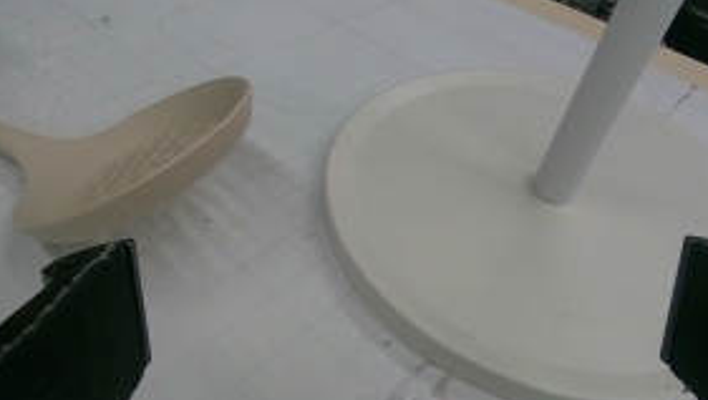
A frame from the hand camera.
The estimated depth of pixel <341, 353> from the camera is 7.6 inches.
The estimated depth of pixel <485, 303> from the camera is 7.9 inches.
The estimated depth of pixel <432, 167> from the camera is 10.1 inches.
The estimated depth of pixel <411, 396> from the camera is 7.2 inches.
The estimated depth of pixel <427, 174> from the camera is 9.9 inches.
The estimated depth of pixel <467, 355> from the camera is 7.3 inches.
